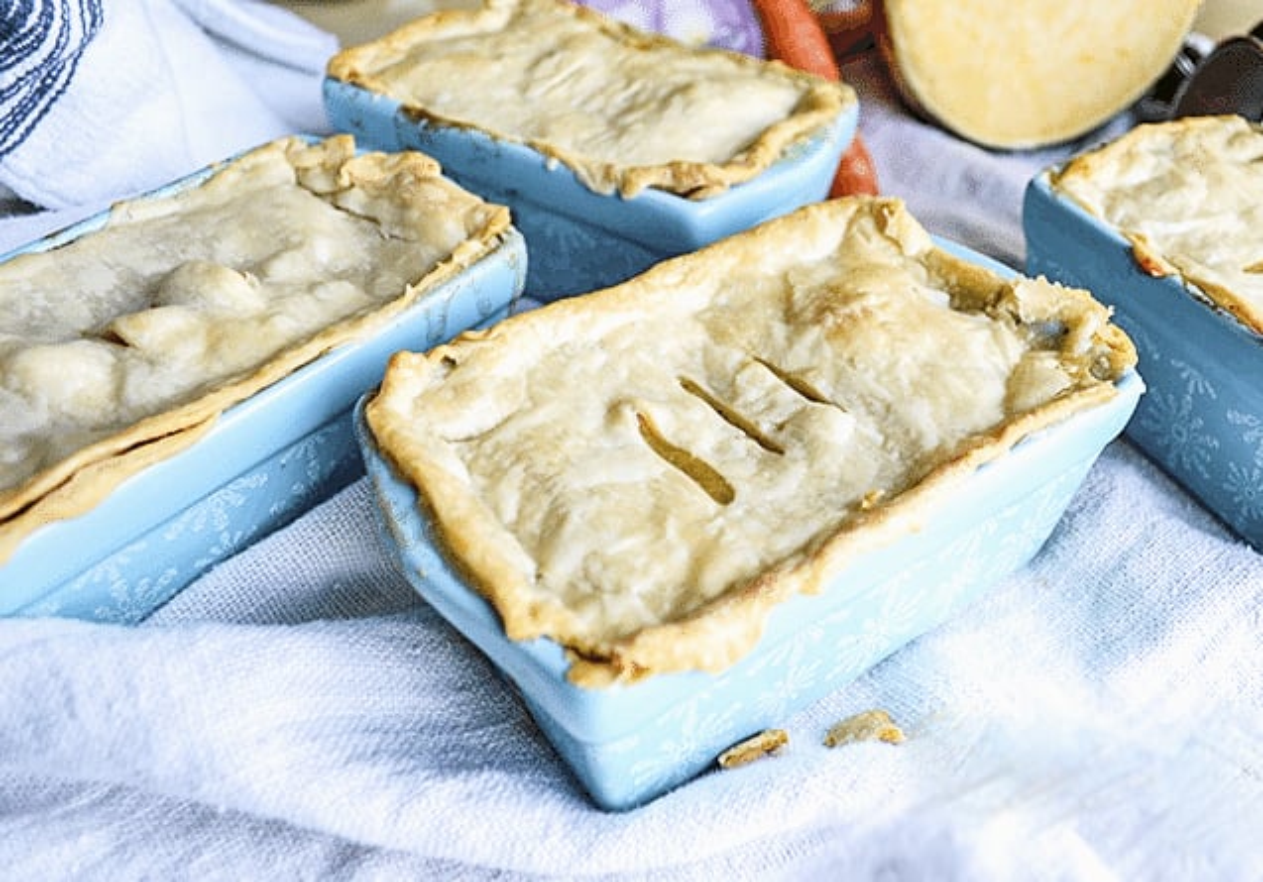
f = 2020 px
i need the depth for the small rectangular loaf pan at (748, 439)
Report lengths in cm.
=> ~41.9 centimeters
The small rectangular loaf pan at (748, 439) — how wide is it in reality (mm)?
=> ~92 millimeters
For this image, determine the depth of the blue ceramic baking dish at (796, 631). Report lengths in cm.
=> ~38.4 centimeters
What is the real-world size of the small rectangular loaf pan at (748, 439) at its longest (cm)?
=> ~15.0 centimeters
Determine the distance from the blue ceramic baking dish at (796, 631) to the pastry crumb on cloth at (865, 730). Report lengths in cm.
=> ~4.2 centimeters
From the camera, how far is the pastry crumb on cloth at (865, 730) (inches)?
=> ~16.3 inches
